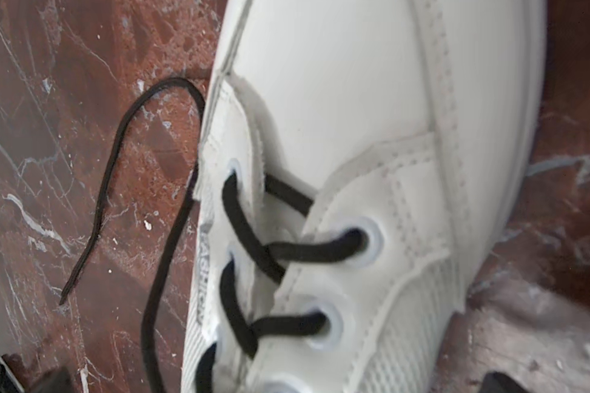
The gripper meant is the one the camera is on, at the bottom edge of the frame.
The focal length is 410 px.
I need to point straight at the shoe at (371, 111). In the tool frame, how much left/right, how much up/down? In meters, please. 0.022 m right, 0.057 m up
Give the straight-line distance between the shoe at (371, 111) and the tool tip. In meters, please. 0.064 m
